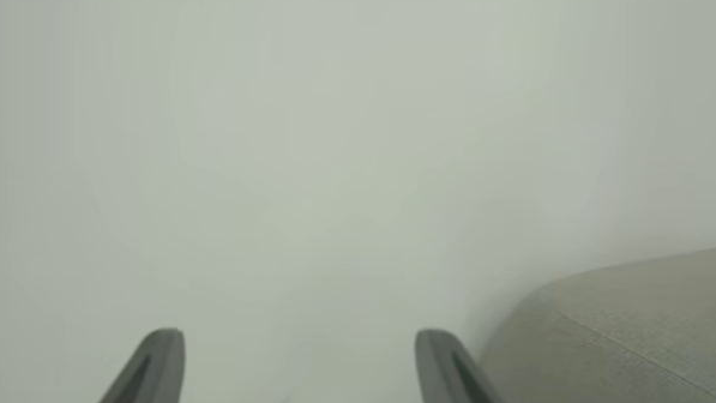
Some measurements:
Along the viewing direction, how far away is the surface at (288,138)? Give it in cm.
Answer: Looks like 53.8 centimeters.
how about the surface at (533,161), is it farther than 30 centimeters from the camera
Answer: Yep
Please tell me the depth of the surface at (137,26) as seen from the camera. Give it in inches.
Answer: The surface at (137,26) sits about 18.0 inches away.
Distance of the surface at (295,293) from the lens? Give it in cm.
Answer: About 58.8 centimeters.
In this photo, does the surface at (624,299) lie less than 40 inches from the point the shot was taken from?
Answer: Yep
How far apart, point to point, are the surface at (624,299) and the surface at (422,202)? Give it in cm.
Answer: That's roughly 21.7 centimeters.
